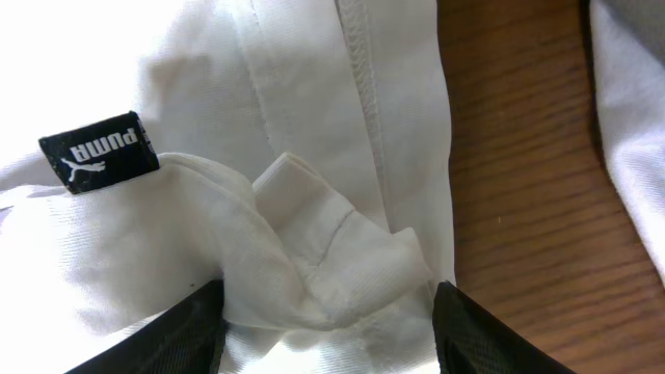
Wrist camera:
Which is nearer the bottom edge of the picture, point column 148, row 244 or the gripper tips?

The gripper tips

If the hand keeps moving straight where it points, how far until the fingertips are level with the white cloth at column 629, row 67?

About 1.3 centimeters

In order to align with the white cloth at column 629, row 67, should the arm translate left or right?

Right

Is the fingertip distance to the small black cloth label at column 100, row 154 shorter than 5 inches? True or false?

True

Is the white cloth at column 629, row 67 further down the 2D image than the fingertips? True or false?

False

